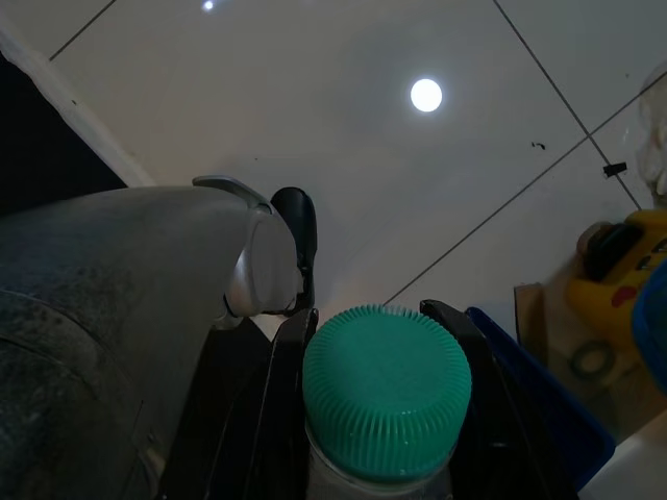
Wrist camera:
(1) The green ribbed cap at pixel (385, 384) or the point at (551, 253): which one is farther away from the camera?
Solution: Looks like the point at (551, 253).
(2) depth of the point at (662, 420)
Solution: Around 645 millimeters.
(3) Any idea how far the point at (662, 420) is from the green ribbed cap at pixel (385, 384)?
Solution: roughly 805 millimeters
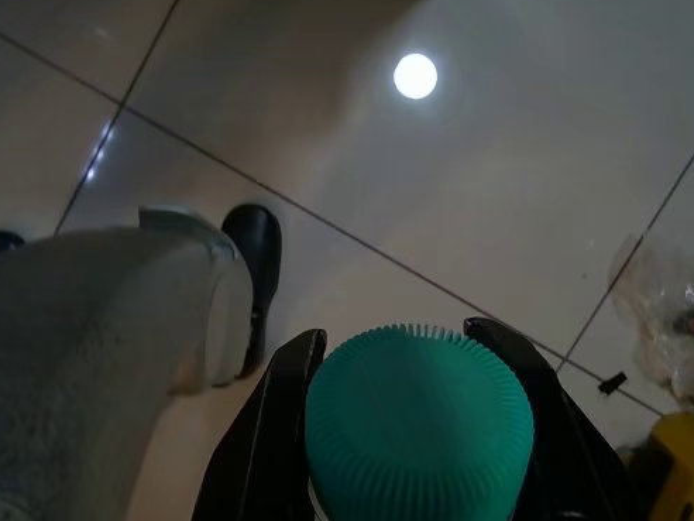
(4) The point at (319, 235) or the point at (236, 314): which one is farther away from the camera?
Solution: Looks like the point at (319, 235).
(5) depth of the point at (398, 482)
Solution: Around 63 millimeters.
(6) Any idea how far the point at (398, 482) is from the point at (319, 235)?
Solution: roughly 579 millimeters
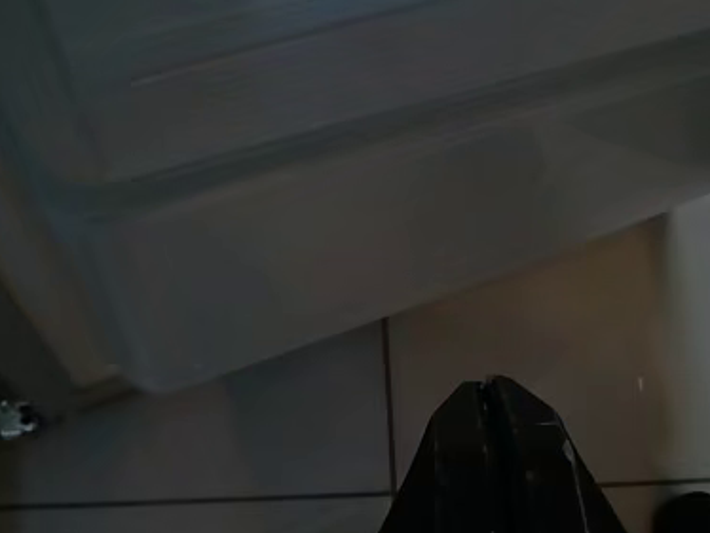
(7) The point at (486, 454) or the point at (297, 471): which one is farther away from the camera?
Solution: Looks like the point at (297, 471).
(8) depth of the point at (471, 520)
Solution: Around 76 millimeters.
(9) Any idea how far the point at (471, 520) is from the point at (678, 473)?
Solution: roughly 561 millimeters
